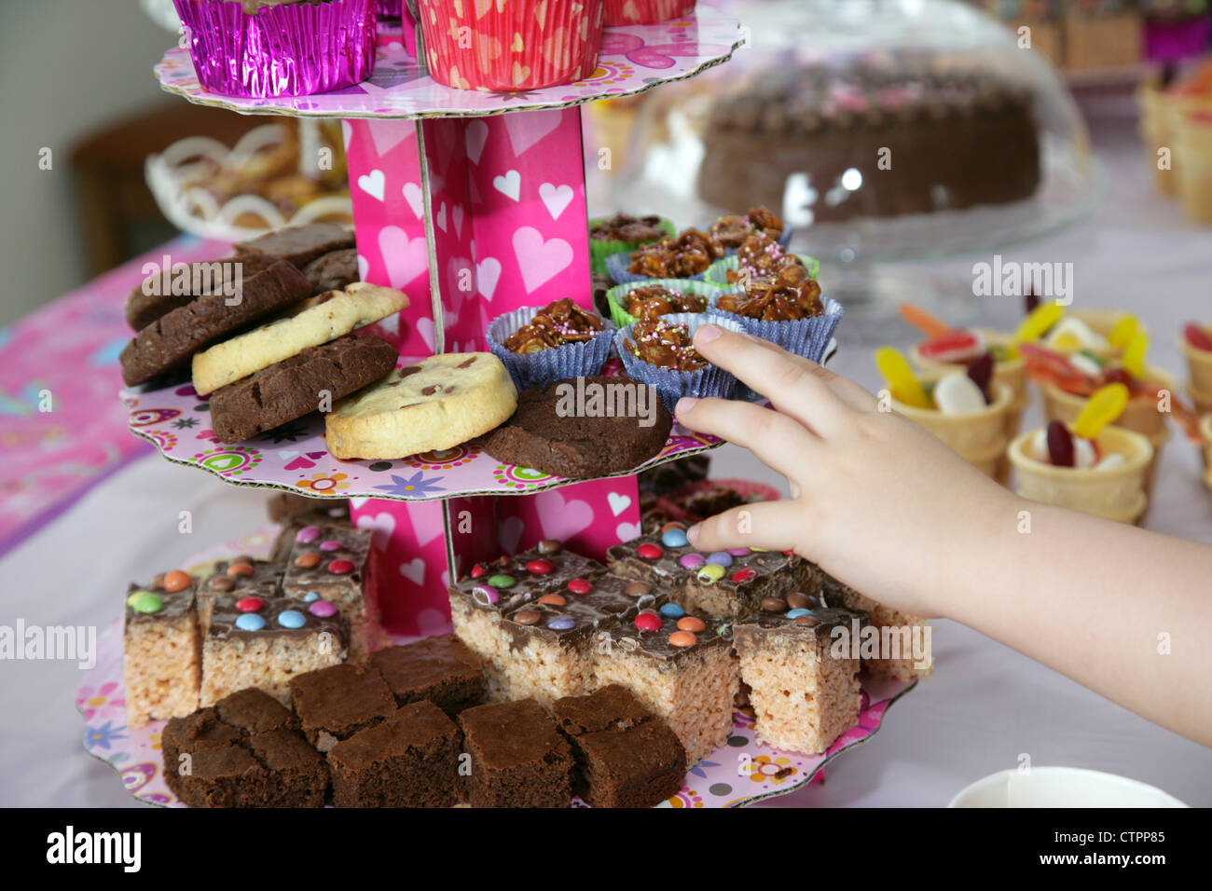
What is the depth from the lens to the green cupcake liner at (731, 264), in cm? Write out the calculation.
Edge pixels: (702, 274), (819, 261)
True span parallel to the image plane ≈ 5.0 cm
Span in the image = √((819 - 702)² + (274 - 261)²) = 118 px
Focal length ≈ 2050 px
Distance = focal length × true span / span in the image = 2050 × 5.0 / 118 = 86.9 cm
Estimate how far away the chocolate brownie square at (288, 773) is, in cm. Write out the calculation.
Edge pixels: (250, 736), (323, 804)
True span parallel to the image plane ≈ 3.7 cm
Span in the image = √((323 - 250)² + (804 - 736)²) = 100 px
Distance = focal length × true span / span in the image = 2050 × 3.7 / 100 = 75.8 cm
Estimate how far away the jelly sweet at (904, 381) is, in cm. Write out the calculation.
Edge pixels: (881, 347), (920, 408)
True span parallel to the image plane ≈ 3.7 cm
Span in the image = √((920 - 881)² + (408 - 347)²) = 72 px
Distance = focal length × true span / span in the image = 2050 × 3.7 / 72 = 105.3 cm
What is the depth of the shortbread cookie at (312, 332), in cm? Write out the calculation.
Edge pixels: (192, 379), (399, 290)
True span parallel to the image plane ≈ 8.5 cm
Span in the image = √((399 - 192)² + (379 - 290)²) = 225 px
Distance = focal length × true span / span in the image = 2050 × 8.5 / 225 = 77.4 cm
